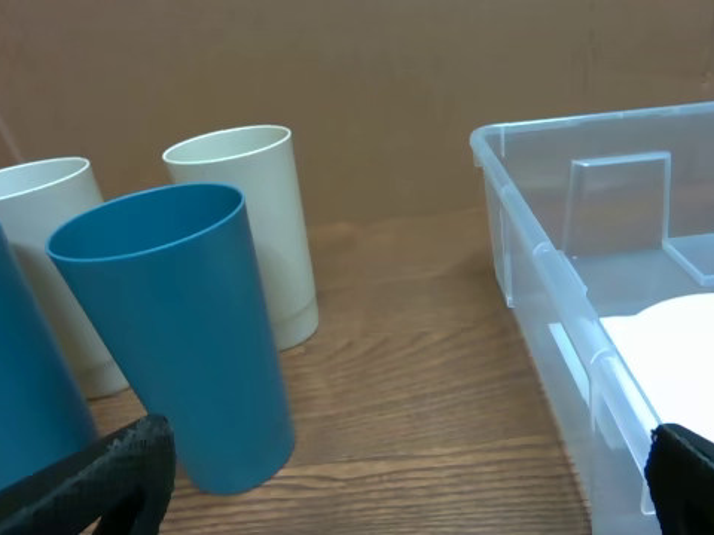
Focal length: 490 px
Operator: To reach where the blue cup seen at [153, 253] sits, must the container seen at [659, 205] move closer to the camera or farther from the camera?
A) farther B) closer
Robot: B
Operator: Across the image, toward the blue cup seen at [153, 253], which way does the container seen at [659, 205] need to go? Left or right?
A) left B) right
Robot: A
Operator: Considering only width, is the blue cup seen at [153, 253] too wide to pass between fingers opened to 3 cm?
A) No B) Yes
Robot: B
